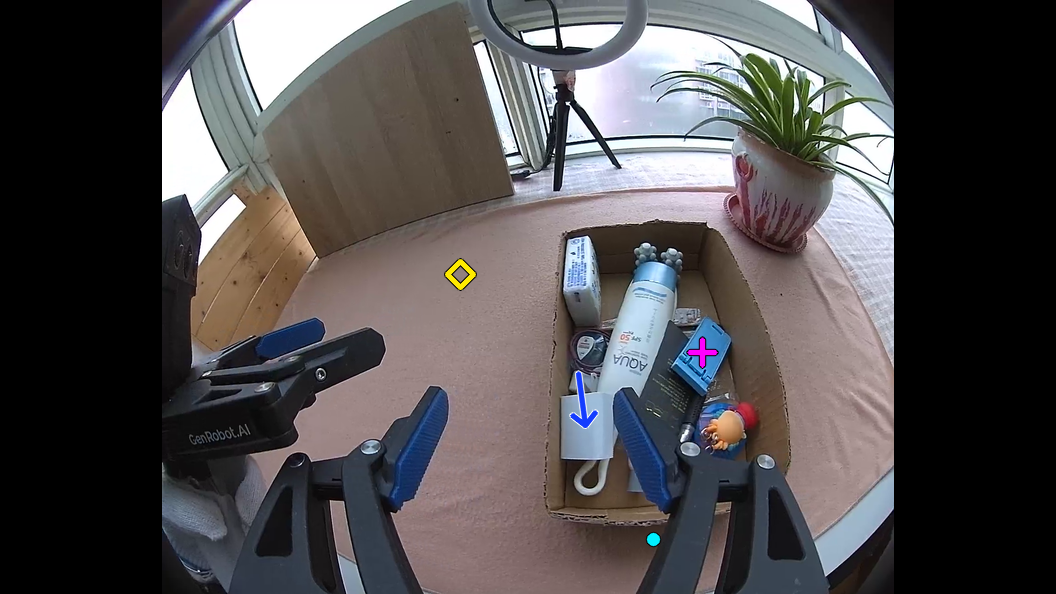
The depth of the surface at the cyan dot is 151 millimeters.
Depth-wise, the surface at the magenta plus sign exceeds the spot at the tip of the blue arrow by 29 millimeters.
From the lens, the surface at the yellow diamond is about 383 millimeters away.
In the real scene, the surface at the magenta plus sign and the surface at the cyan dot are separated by 160 millimeters, point to point.
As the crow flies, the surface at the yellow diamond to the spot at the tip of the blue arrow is 279 millimeters.
